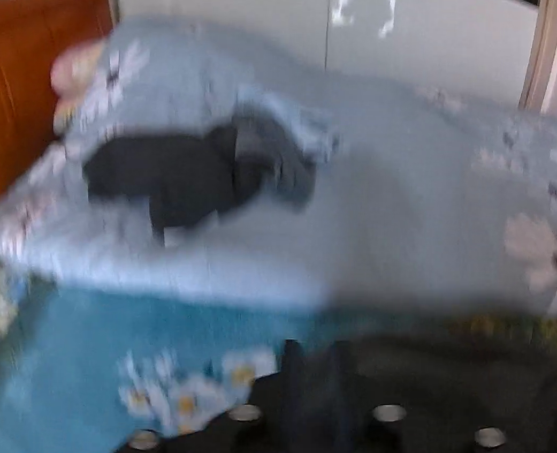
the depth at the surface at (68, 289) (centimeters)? 46 centimeters
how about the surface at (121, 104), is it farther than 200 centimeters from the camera No
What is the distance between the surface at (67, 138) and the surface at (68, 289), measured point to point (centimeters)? 49 centimeters
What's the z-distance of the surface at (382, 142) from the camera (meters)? 0.70 meters
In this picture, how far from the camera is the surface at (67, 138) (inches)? 29 inches
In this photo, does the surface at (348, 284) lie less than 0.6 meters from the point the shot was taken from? Yes
